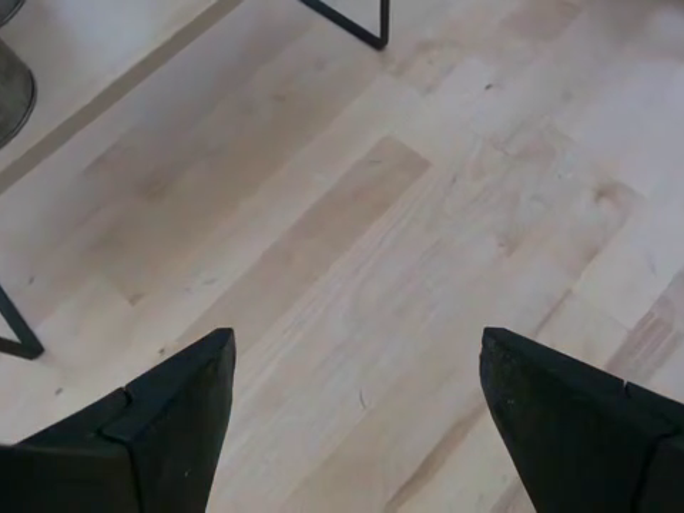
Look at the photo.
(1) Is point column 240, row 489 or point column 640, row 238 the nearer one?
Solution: point column 240, row 489
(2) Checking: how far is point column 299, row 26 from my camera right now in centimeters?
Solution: 45.5
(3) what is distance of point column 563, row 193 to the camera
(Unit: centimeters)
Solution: 37.0
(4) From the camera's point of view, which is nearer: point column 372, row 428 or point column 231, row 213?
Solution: point column 372, row 428
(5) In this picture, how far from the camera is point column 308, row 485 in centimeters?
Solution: 30.3
